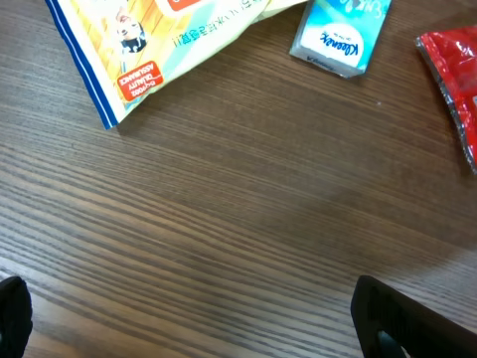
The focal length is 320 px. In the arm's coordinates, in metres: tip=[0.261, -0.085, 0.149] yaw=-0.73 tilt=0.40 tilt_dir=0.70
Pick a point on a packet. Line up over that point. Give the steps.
Packet: pixel (465, 53)
Going straight down, the gripper lands at: (177, 211)
Error right in the picture: about 0.215 m
Error up in the picture: about 0.124 m
Picture right, in the arm's axes = (cos(yaw), sin(yaw)) = (cos(-0.73), sin(-0.73)) = (0.745, -0.667)
Picture up, in the arm's axes = (-sin(yaw), cos(yaw)) = (0.667, 0.745)
Move = error right * picture right + error up * picture up = 0.215 * (0.745, -0.667) + 0.124 * (0.667, 0.745) = (0.243, -0.051) m
Goal = tip + move = (0.261, -0.085) + (0.243, -0.051) = (0.504, -0.136) m
Distance to move = sqrt(0.243^2 + (-0.051)^2) = 0.248 m
Lined up before the move (within 0.02 m)? 0.248 >= 0.02, so no
